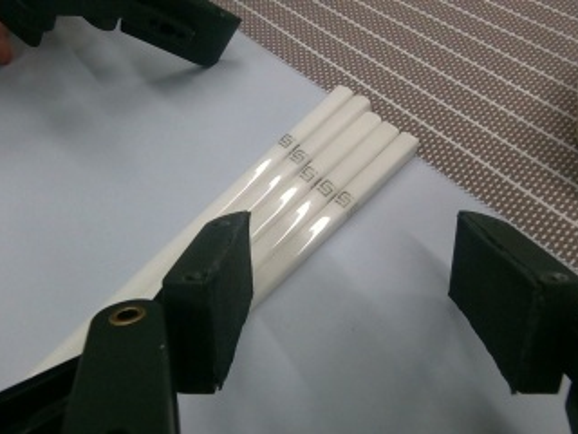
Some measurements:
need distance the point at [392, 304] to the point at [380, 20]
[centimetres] 12.9
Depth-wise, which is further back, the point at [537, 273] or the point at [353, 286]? point at [353, 286]
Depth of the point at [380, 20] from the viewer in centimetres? 17.1
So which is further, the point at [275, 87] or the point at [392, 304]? point at [275, 87]
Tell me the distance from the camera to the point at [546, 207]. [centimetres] 11.4
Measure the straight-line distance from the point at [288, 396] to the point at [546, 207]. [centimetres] 9.4
